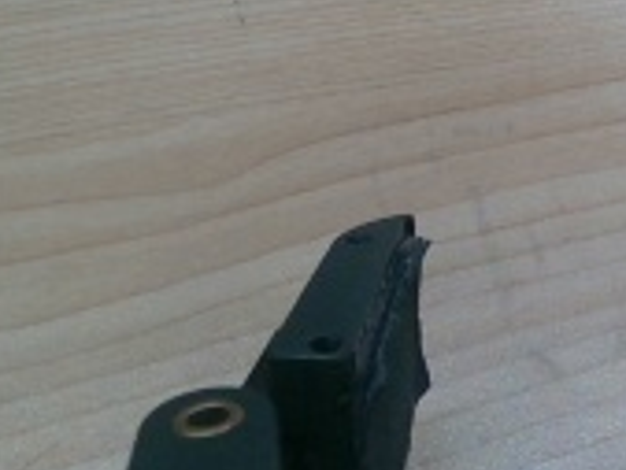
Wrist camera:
Looking through the camera, the point at (x=116, y=101) is about 0.186 metres away.
Of the point at (x=590, y=75) and the point at (x=472, y=290), the one nearer the lens is the point at (x=472, y=290).
Of the two, the point at (x=594, y=468) and the point at (x=127, y=305), the farther is the point at (x=127, y=305).
